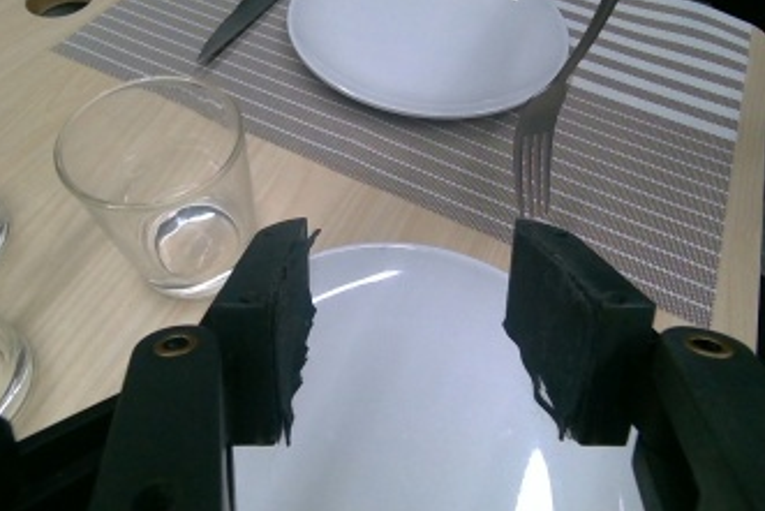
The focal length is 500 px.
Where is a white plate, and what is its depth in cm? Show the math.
Pixel: (428, 33)
Opposite edges: (292, 38), (567, 38)
Size in the image = 567 - 292 = 275 px
Real size ≈ 19.6 cm
Depth = focal length × real size / size in the image = 500 × 19.6 / 275 = 35.6 cm
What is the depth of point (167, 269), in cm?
22.8
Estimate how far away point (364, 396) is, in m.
0.227
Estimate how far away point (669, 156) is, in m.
0.322
